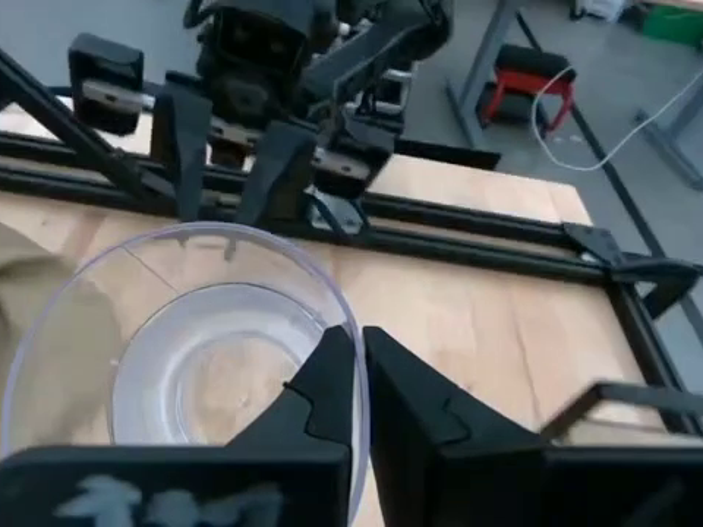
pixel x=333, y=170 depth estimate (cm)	29.9
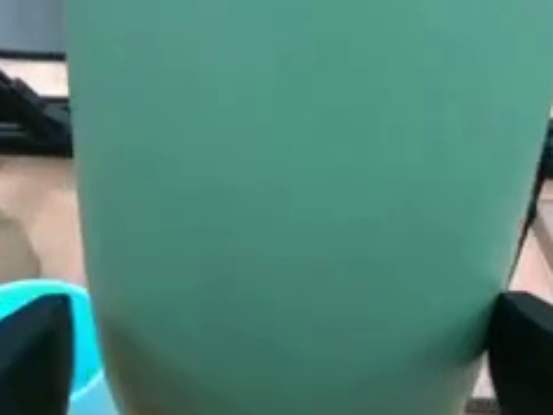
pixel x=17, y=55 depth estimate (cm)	75.2
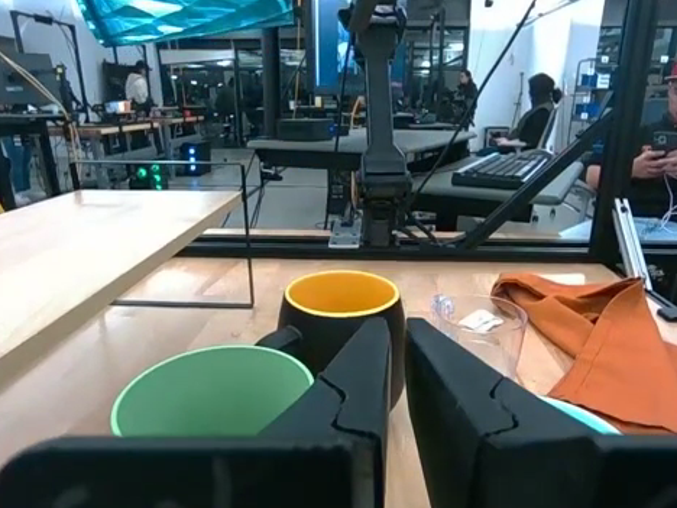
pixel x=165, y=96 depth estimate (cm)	472.4
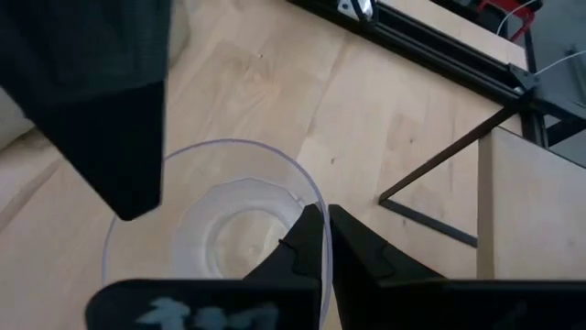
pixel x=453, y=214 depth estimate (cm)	33.4
